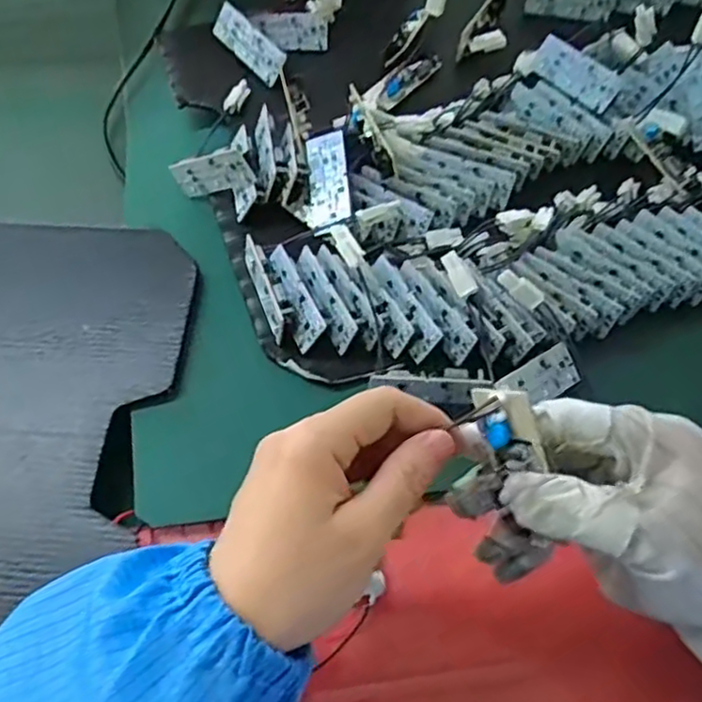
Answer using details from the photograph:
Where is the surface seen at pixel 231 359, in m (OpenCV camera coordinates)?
(-0.068, 0.005, 0.394)

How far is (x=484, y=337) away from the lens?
1.263 ft

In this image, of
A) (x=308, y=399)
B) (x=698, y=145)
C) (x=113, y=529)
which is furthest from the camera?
(x=698, y=145)

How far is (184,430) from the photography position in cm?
36.7

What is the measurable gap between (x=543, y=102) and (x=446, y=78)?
81mm

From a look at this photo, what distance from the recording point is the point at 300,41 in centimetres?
52.7

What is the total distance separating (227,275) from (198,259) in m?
0.022

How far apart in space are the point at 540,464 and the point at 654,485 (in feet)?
0.137

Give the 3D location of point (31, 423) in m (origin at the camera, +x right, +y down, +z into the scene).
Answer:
(-0.172, 0.039, 0.369)

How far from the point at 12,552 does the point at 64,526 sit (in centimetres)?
2.7

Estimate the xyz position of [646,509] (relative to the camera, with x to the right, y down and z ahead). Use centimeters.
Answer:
(10.7, 5.8, 25.6)

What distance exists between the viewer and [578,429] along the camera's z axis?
0.277 meters

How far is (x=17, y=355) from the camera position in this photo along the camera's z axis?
38.9 centimetres

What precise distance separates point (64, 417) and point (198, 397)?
0.072 m

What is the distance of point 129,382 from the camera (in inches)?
14.98

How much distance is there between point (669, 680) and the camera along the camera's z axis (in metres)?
0.323

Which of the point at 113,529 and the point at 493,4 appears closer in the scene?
the point at 113,529

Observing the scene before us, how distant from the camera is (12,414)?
0.373 meters

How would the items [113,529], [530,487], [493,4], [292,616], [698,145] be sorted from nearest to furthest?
[292,616] < [530,487] < [113,529] < [698,145] < [493,4]

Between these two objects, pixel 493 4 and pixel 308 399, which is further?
pixel 493 4

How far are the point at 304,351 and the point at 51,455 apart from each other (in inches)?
5.73

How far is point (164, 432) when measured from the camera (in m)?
0.367

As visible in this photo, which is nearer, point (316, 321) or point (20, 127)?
point (316, 321)
